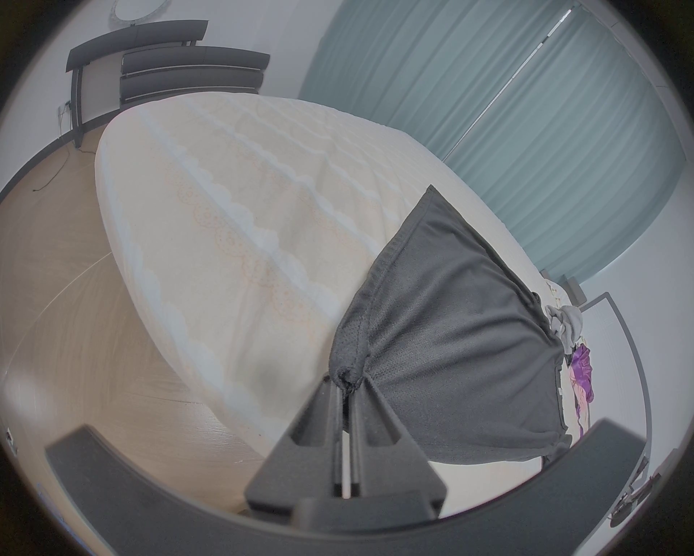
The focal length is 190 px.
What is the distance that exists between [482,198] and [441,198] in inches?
51.48

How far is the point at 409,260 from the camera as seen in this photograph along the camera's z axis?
17.9 centimetres

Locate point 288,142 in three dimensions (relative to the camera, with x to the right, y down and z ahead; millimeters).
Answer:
(-77, -179, 209)

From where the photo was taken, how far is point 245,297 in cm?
9.7

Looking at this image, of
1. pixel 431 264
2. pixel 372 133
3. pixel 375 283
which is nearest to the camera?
pixel 375 283

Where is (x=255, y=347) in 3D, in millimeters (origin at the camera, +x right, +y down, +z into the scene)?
(-47, 36, 88)

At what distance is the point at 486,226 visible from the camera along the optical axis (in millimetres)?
532

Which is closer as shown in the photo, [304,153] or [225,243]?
[225,243]

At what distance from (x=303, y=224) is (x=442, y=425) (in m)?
0.182

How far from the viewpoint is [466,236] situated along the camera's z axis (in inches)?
11.16

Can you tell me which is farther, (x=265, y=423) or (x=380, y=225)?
(x=380, y=225)

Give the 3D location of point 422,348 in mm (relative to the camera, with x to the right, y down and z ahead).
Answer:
(57, 52, 129)

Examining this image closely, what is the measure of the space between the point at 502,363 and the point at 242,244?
0.275 m

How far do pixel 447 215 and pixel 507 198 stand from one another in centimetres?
141.4

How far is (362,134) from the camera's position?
1.336ft

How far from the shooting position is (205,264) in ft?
0.312

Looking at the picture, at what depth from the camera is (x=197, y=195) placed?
4.36 inches

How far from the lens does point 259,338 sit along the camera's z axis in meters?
0.091

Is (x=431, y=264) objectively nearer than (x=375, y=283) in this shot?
No

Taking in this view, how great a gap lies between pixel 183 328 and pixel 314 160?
0.219 metres

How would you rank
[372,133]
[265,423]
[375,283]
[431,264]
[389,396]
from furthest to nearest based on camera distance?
[372,133], [431,264], [375,283], [389,396], [265,423]

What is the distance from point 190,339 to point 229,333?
23 mm

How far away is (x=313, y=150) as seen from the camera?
22.4 cm
